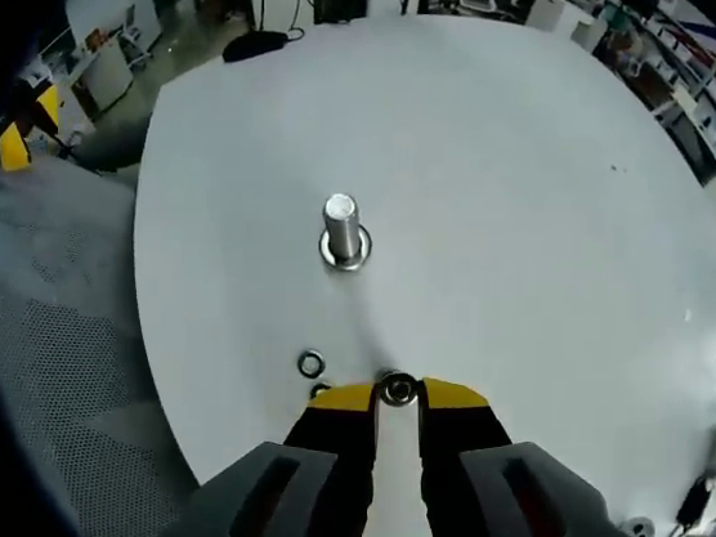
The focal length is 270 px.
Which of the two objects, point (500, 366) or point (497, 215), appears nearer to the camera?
point (500, 366)

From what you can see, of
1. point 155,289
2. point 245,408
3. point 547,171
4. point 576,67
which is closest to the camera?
point 245,408

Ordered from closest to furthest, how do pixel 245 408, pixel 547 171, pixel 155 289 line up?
pixel 245 408, pixel 155 289, pixel 547 171

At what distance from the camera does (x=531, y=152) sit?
243 mm

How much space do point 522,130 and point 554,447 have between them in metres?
0.342

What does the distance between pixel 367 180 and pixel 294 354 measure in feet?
0.500

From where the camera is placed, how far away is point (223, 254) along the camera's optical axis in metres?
0.207

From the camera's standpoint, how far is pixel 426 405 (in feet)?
0.285

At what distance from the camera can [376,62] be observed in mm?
298

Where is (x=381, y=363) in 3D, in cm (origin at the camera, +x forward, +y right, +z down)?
(17.9, 1.5, 6.5)

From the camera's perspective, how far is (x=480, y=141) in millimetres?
245

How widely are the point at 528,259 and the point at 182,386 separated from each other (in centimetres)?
30.8

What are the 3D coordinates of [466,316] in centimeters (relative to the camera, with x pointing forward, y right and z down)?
(18.7, 7.9, 3.6)

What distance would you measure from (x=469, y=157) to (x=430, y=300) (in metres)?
0.151

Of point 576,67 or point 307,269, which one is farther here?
point 576,67

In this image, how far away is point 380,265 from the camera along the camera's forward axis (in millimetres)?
201

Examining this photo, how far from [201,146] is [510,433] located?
406 mm

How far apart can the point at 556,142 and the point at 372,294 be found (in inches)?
12.03

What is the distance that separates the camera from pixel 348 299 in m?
0.194

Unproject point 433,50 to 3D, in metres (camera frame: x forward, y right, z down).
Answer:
(0.317, 0.108, -0.344)

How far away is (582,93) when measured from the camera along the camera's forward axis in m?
0.313

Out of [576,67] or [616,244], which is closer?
[616,244]

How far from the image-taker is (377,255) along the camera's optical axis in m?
0.204
